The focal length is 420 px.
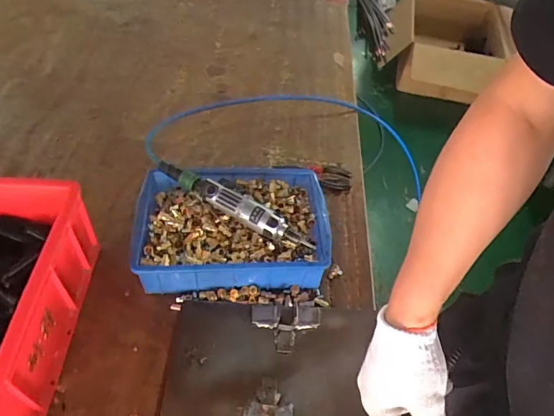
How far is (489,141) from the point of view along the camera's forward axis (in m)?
0.39

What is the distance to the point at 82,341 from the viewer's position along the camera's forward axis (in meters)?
0.60

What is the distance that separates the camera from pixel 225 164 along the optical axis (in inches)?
34.26

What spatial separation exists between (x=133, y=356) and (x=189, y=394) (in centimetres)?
10.3

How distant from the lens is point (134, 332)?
1.997 ft

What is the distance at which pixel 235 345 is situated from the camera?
589 millimetres

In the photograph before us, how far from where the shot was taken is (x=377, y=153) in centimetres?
179.7

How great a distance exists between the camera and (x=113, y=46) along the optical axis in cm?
99.7

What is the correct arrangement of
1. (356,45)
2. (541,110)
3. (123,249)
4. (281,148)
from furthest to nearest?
1. (356,45)
2. (281,148)
3. (123,249)
4. (541,110)

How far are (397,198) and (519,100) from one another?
1.47 m

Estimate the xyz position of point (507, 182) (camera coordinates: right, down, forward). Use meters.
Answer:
(0.216, -0.024, 0.392)

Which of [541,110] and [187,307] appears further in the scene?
[187,307]

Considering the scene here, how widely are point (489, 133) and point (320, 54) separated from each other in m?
0.93

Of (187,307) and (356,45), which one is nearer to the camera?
(187,307)

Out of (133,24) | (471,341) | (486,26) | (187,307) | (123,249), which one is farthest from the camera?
(486,26)

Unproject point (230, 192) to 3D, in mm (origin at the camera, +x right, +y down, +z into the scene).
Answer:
(-72, -24, 655)

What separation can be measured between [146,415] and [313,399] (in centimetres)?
22.0

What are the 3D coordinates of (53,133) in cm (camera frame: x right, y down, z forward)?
(-45.6, -15.1, 85.2)

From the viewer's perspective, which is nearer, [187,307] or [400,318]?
[400,318]

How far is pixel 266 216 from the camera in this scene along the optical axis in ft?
2.10

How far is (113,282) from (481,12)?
2420 mm

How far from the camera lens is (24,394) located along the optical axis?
51.3 cm

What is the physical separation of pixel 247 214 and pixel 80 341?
0.999 feet
